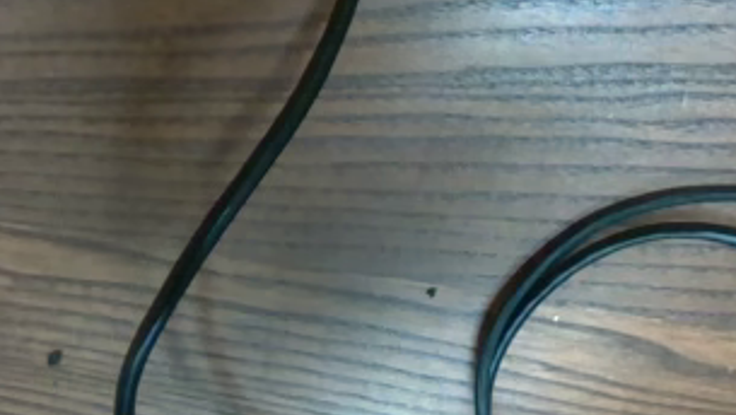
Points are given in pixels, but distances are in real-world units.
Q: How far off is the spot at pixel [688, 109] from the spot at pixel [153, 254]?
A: The segment joining the spot at pixel [153, 254] and the spot at pixel [688, 109] has a length of 0.149 m.
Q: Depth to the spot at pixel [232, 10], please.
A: In camera coordinates, the spot at pixel [232, 10] has a depth of 0.201 m.
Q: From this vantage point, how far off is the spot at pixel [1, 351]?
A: From the viewpoint of this photo, the spot at pixel [1, 351] is 0.232 m away.
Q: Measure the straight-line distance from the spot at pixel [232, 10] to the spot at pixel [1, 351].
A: The actual distance between the spot at pixel [232, 10] and the spot at pixel [1, 351] is close to 0.124 m.
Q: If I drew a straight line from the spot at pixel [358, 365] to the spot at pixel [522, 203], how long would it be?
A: The direct distance between the spot at pixel [358, 365] and the spot at pixel [522, 203] works out to 0.067 m.
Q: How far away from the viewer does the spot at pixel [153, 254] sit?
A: From the viewpoint of this photo, the spot at pixel [153, 254] is 0.221 m away.
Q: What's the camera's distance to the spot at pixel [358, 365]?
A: The depth of the spot at pixel [358, 365] is 0.230 m.
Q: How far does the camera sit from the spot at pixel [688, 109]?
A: Looking through the camera, the spot at pixel [688, 109] is about 0.204 m away.
